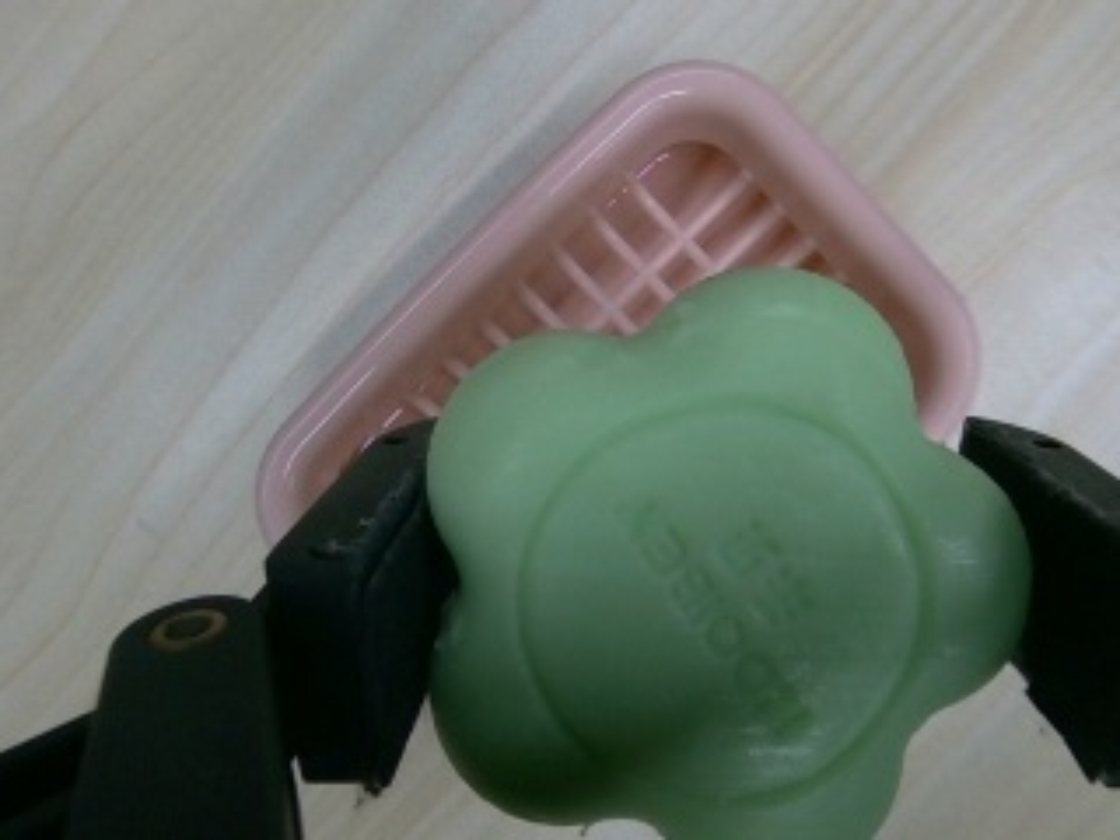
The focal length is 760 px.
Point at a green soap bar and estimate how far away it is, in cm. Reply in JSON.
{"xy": [743, 565], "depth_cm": 7.1}
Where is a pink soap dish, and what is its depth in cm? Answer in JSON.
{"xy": [691, 187], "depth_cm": 15.6}
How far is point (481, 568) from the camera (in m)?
0.07
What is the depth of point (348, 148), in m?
0.16
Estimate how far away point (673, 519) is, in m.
0.07
